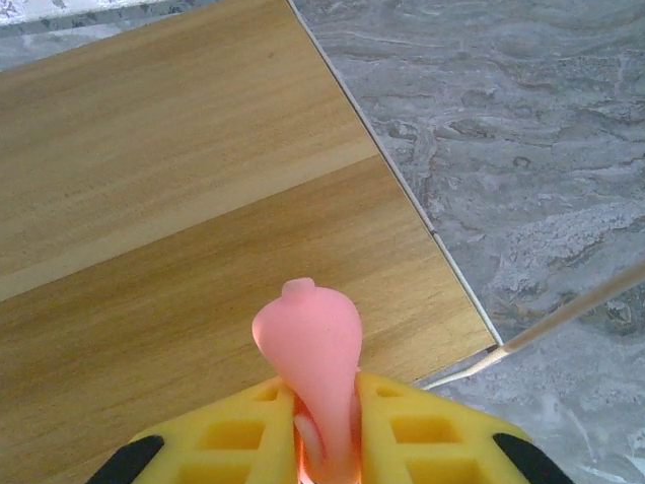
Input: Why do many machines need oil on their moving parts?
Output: Oil reduces friction, so the parts move smoothly and wear out more slowly.
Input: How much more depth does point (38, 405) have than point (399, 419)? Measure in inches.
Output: ~1.9 in
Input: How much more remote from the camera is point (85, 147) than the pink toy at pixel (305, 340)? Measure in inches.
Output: ~3.1 in
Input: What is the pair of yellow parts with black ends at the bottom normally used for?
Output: They are normally used for gripping and holding objects.
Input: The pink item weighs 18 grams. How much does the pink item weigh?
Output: The pink item weighs 18 grams.
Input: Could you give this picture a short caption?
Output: A soft-looking pink object is held up above a wooden surface.
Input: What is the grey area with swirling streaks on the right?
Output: It looks like a floor with a marble-like pattern.
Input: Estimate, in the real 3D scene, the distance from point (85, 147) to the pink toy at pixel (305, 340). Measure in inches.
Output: ~5.3 in
